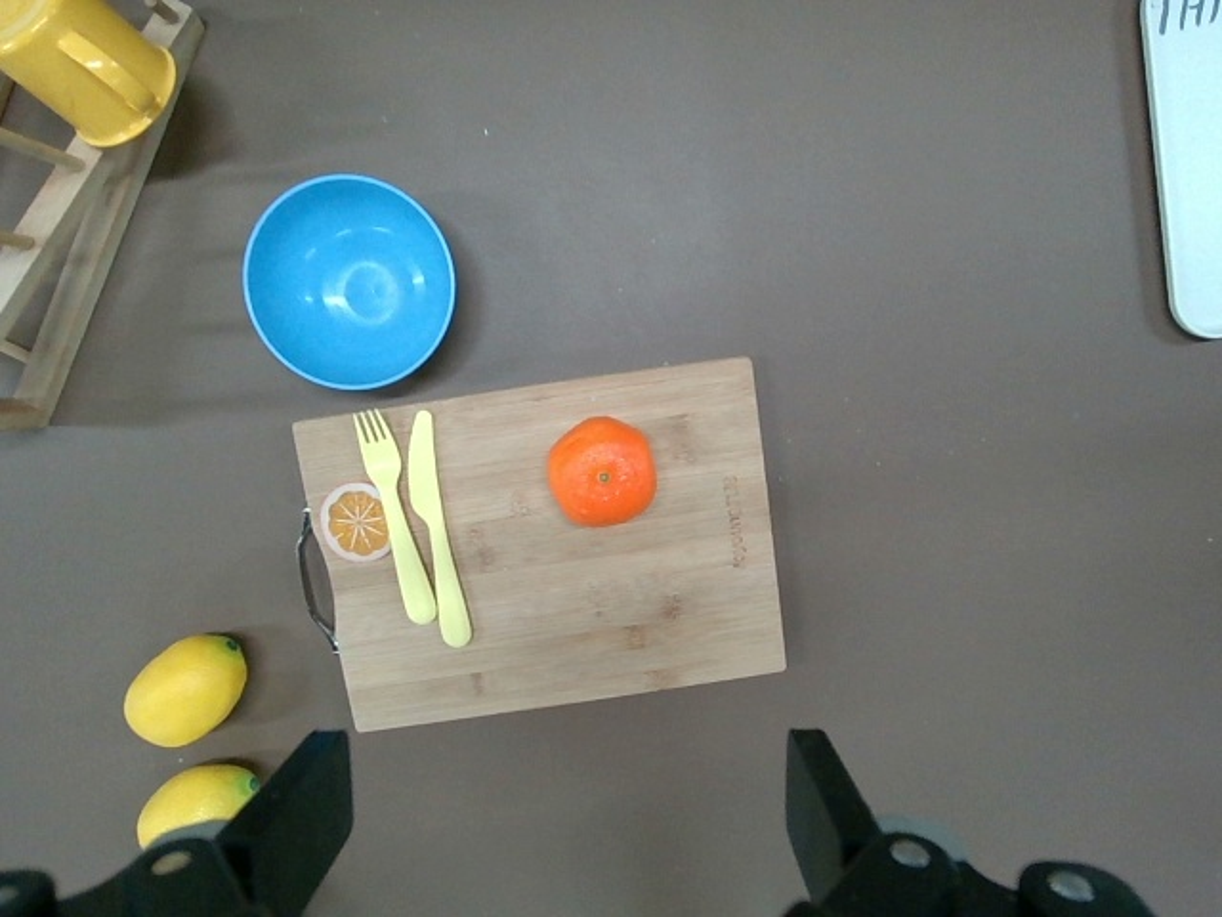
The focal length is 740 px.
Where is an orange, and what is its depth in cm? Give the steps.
Location: (600, 467)
Endpoints: (602, 417), (602, 526)
Apparent size = 526 - 417 = 109 px
Real size ≈ 7.1 cm
Distance = focal length * real size / apparent size = 740 * 7.1 / 109 = 48.2 cm
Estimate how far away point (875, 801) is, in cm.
58.6
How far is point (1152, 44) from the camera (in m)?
0.514
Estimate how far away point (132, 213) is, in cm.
51.0
